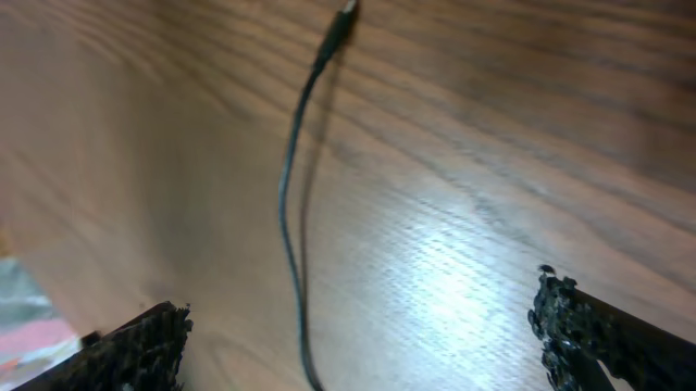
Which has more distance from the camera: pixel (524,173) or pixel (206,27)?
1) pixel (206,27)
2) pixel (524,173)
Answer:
1
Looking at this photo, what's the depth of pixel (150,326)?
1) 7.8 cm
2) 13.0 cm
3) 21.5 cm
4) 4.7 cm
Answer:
1
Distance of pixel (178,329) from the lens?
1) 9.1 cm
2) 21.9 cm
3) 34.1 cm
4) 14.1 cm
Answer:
1
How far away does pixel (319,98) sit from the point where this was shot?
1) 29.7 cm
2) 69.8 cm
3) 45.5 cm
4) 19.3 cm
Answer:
4
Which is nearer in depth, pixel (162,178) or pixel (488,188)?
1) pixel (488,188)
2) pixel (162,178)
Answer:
1
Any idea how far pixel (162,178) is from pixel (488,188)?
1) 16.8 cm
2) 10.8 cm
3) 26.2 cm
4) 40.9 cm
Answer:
3
